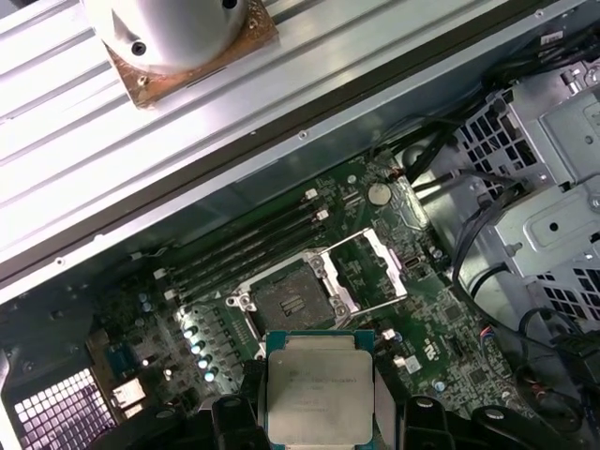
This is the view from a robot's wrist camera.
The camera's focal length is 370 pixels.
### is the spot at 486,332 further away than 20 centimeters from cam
yep

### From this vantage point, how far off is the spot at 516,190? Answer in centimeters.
approx. 27 centimeters

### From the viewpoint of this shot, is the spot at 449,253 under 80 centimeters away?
yep

